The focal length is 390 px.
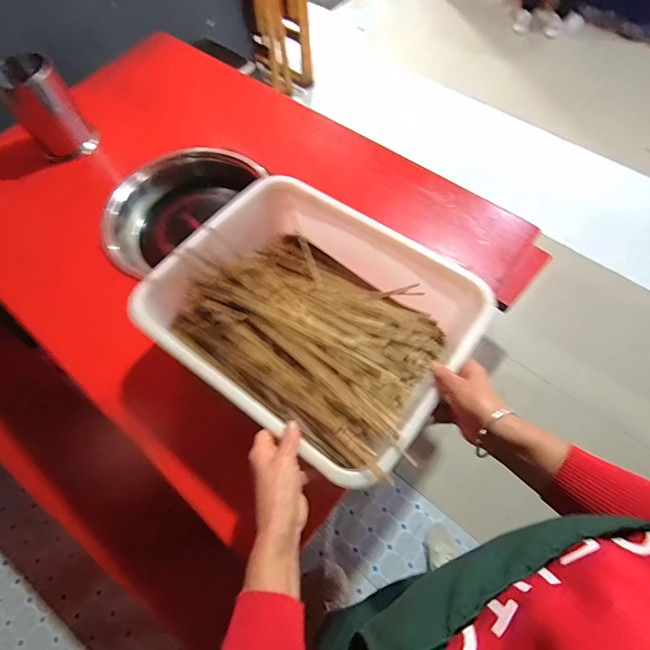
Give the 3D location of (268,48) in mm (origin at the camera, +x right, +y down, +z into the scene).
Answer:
(-254, -1244, 1768)

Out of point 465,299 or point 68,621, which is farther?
point 68,621

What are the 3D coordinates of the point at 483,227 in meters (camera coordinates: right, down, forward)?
(0.315, -0.194, 0.780)

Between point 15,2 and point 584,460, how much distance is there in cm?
175.2

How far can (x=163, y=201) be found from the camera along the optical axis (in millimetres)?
850

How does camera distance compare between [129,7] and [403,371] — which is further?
[129,7]

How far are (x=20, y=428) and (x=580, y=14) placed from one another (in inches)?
111.48

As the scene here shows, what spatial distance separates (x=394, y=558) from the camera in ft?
3.763

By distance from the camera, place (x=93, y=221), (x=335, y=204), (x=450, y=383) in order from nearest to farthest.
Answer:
1. (x=450, y=383)
2. (x=335, y=204)
3. (x=93, y=221)

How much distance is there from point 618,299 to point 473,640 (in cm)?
163.0

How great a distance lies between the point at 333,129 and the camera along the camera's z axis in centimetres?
91.3

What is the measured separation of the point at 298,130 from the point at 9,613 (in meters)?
1.556

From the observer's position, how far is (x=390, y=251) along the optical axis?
0.638 m

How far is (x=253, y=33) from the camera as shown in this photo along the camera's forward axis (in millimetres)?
1693

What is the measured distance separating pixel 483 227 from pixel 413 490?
33.24 inches

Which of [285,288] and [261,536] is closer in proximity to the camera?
[261,536]

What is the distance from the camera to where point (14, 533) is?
1.220 meters

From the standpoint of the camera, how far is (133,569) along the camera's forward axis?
850mm

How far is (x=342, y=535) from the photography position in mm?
1180

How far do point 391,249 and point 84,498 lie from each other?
2.890 feet

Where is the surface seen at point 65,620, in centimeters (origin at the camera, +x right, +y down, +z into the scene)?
(-73.9, 84.2, 111.8)

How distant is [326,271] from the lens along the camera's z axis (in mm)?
689

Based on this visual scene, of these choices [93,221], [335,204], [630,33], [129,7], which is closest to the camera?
[335,204]
